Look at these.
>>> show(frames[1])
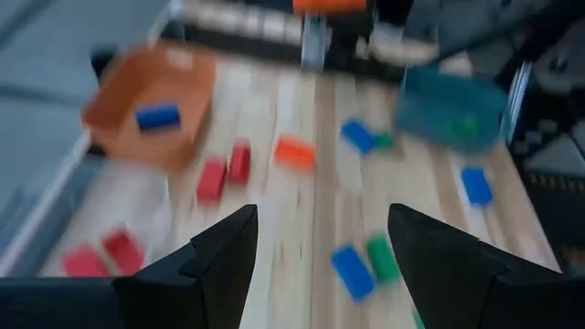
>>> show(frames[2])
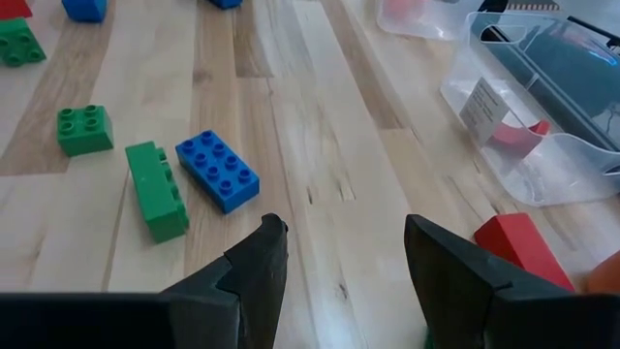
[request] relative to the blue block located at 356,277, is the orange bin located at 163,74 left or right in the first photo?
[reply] left
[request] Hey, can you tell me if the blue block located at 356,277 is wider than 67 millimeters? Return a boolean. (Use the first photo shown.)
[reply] false
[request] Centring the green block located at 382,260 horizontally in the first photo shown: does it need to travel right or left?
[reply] left
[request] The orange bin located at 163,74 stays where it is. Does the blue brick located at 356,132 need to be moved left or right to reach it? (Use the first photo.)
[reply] left
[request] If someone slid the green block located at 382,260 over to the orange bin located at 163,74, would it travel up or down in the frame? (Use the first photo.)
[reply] up
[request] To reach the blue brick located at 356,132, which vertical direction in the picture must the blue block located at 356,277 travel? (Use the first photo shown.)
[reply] up
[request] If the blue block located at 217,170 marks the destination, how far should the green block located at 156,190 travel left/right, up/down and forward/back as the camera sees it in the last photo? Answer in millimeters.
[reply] right 31 millimeters / up 14 millimeters / forward 28 millimeters
